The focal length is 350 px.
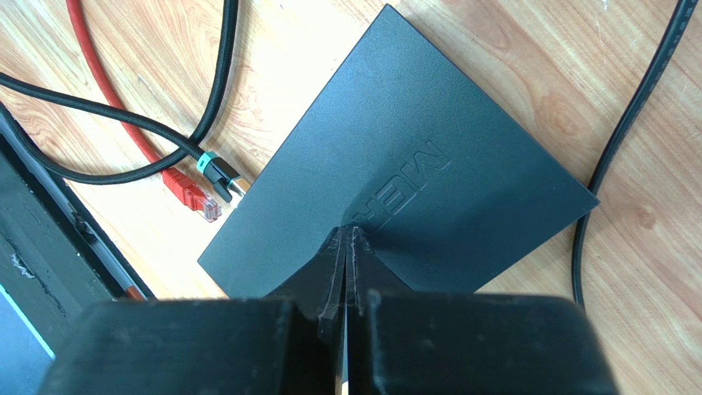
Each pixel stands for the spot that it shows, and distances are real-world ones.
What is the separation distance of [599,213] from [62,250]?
1.183 ft

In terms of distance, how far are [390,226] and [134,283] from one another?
0.729 feet

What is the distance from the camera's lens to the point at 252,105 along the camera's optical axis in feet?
0.605

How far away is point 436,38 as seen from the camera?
144 mm

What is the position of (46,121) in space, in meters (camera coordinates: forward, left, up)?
(0.253, 0.217, 0.054)

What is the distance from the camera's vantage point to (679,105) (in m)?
0.121

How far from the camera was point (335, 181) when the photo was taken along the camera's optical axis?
148mm

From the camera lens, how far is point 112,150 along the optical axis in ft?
0.767

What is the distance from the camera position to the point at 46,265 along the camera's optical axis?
11.56 inches

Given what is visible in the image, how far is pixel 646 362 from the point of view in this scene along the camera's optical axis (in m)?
0.144

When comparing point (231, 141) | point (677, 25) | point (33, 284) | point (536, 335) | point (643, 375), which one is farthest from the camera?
point (33, 284)

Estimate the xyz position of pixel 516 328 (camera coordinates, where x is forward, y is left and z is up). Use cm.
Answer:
(3.2, -1.6, -1.2)

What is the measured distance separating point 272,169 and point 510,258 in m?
0.104

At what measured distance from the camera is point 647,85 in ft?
0.399

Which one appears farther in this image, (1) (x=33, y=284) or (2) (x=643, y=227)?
(1) (x=33, y=284)

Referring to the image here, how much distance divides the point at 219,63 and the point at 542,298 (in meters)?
0.185

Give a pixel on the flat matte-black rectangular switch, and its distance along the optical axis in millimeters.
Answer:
(428, 164), 132 millimeters

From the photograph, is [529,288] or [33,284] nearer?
[529,288]
